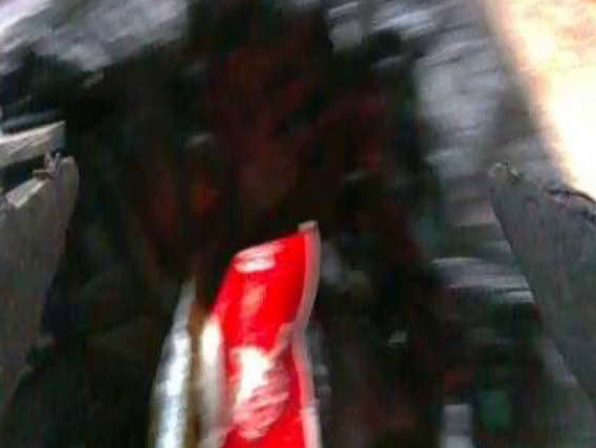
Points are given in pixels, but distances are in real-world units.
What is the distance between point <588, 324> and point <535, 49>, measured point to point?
roughly 73.5 centimetres

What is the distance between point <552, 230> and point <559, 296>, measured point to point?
roughly 1.0 centimetres

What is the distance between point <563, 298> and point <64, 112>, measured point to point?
roughly 19.4 centimetres

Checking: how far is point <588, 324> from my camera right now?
roughly 10.1 centimetres

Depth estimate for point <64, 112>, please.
roughly 21.4 centimetres

